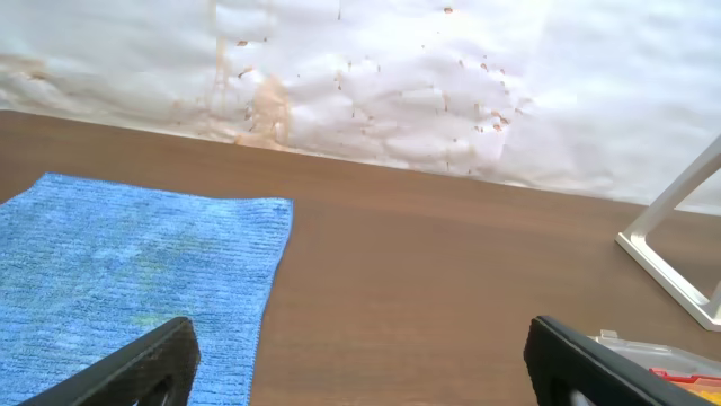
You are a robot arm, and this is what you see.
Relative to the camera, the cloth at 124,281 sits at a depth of 31.7 cm.
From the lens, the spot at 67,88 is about 56.9 cm away.
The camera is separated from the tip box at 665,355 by 33.7 cm.
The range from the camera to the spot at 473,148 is 61.5 cm.
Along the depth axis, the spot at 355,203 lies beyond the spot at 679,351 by 15.0 cm.
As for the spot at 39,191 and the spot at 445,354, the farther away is the spot at 39,191.
